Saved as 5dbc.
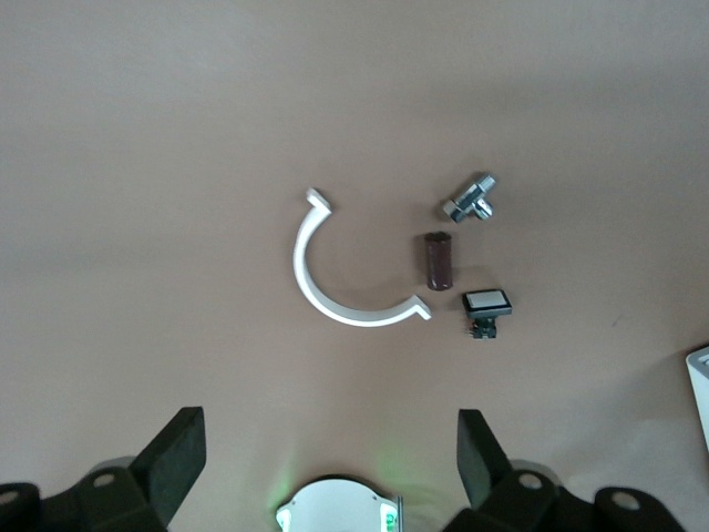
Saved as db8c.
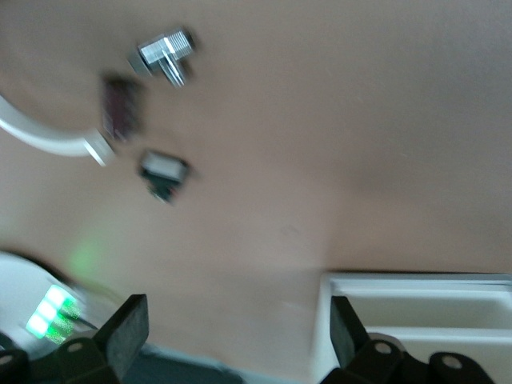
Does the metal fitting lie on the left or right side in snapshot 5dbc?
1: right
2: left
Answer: 1: right
